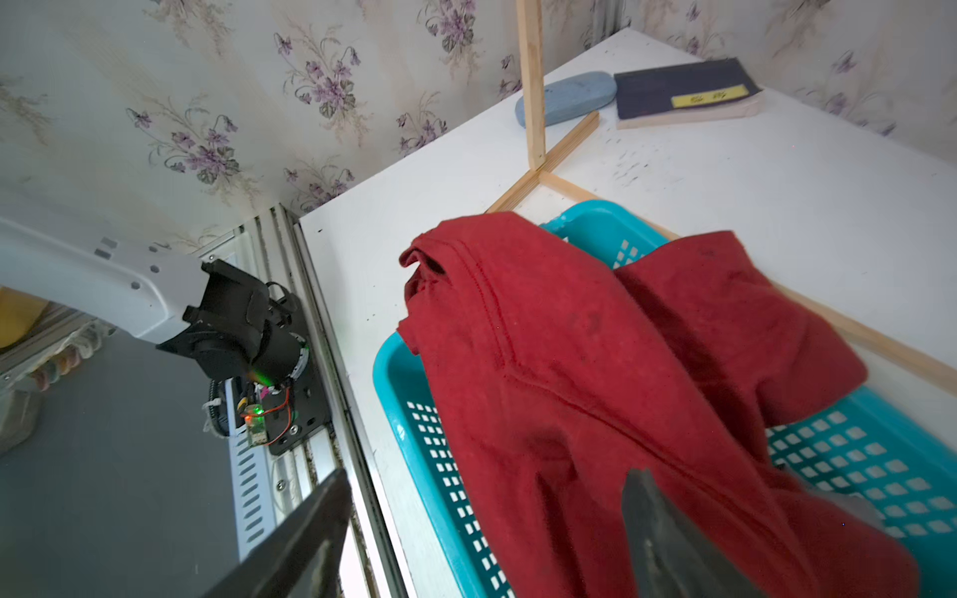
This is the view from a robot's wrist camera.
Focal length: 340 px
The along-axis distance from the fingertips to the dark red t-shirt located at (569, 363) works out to 80 mm.
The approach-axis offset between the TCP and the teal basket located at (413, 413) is 139 mm.
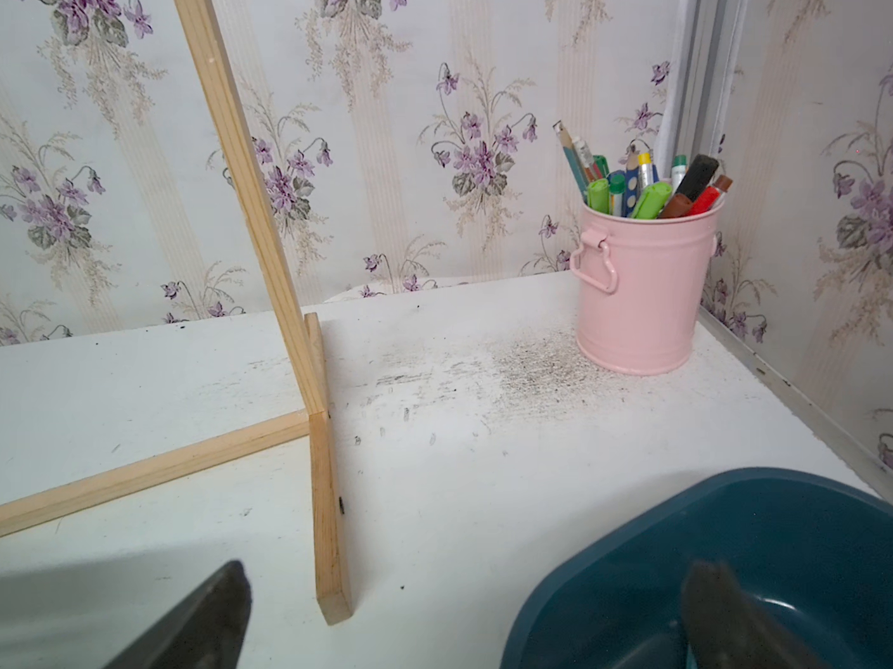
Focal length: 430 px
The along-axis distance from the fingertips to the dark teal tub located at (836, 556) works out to 57 mm.
